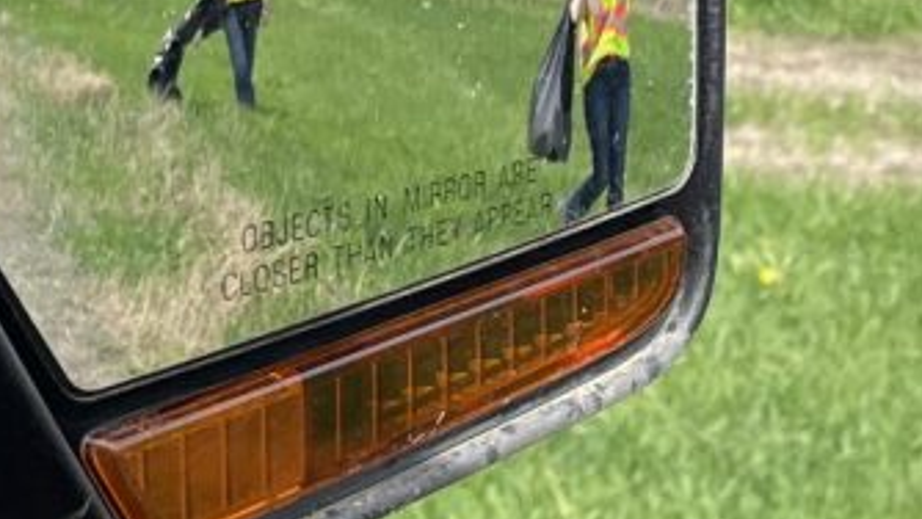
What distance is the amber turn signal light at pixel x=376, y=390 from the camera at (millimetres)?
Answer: 1127
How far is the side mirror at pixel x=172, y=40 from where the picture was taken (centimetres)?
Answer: 105.2
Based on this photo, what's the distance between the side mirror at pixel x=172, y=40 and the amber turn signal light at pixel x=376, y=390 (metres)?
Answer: 0.130
